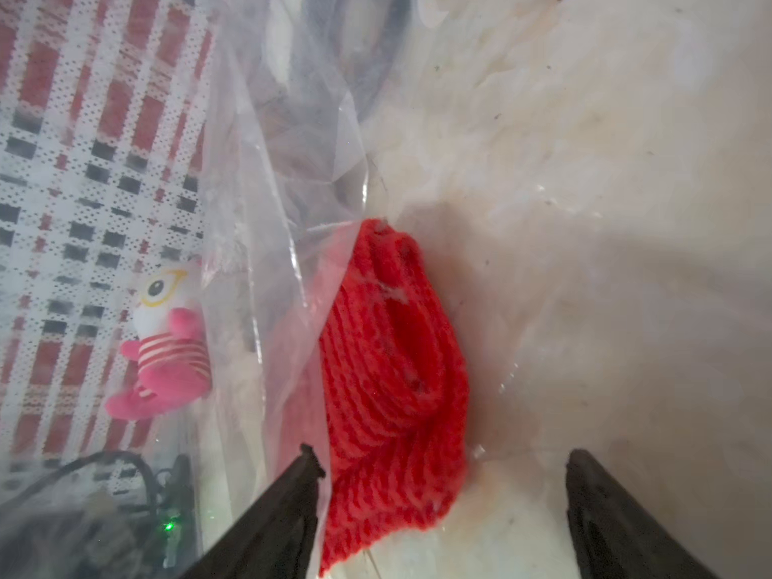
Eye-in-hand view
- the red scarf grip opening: 6.1 cm
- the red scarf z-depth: 12.7 cm
